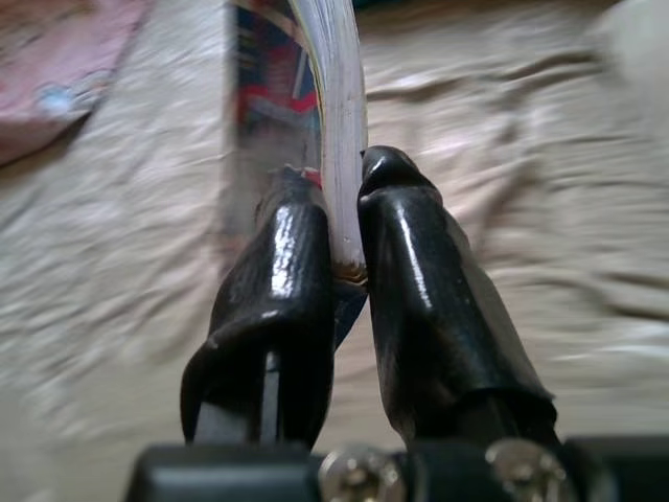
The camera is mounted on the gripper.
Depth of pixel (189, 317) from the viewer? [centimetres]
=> ~47.1 centimetres.
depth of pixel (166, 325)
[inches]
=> ~18.5 inches.
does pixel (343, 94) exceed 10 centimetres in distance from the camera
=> No.
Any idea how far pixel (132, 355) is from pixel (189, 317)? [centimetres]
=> ~7.2 centimetres.
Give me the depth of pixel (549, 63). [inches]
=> ~24.1 inches.
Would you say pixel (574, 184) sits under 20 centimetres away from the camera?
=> No.
